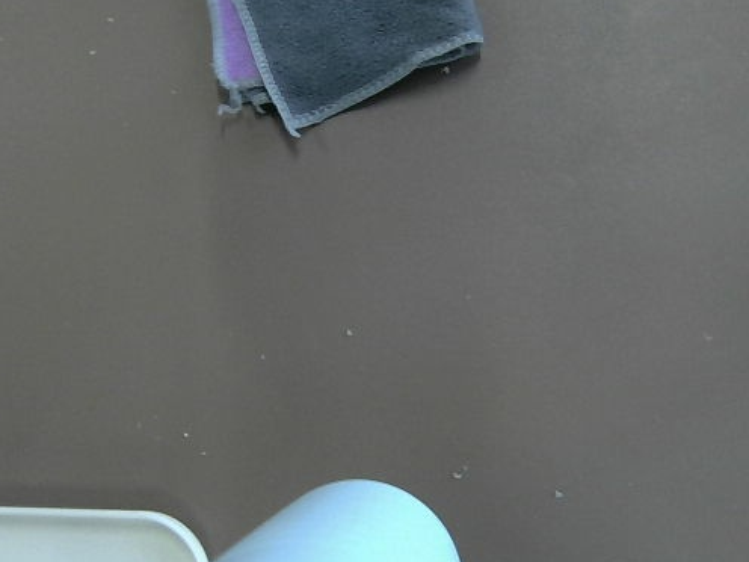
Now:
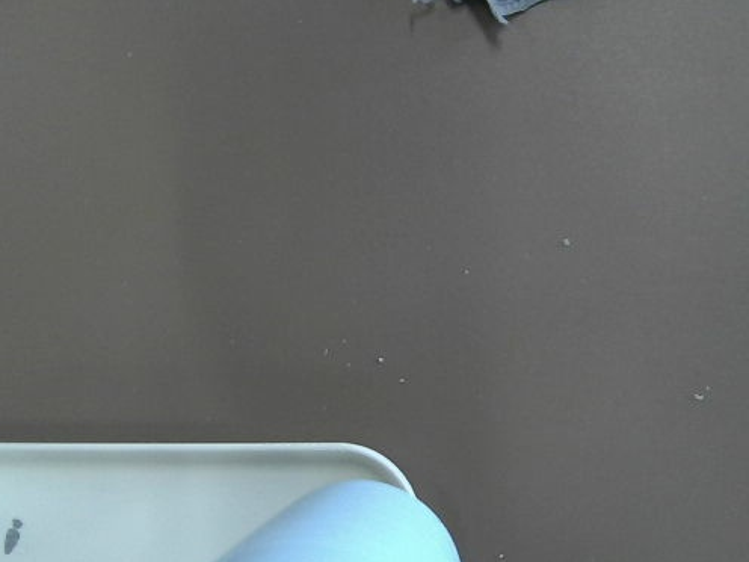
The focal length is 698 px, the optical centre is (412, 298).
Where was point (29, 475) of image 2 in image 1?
out of view
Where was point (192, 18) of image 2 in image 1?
[33, 119]
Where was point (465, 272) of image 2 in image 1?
[262, 357]
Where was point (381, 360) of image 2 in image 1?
[186, 435]
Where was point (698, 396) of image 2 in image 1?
[456, 475]
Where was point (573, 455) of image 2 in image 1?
hidden
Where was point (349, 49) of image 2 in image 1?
[168, 151]
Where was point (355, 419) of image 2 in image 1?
[161, 488]
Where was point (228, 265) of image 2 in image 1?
[56, 344]
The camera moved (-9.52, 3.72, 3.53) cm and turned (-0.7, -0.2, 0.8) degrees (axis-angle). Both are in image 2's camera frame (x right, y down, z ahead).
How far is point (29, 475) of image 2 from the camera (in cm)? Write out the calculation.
Match in image 1: out of view, so can't triangulate
Depth by eye ≈ 32.7 cm
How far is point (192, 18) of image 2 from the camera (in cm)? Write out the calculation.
Match in image 1: (33, 119)
Lens distortion: small
Corrected for the turn = (33, 119) rotated by (0.7, 0.2, -0.8) degrees = (32, 116)
Parallax in x = 32 - 192 = -160 px
Pixels from centre = 32 - 412 = -380 px
Depth = (focal length × move right - pixels from centre × move ahead) / parallax = (698 × (-9.52) - (-380) × 3.53) / (-160) = (-6644.96 - (-1341.4)) / (-160) = -5303.56 / (-160) = 33.1 cm
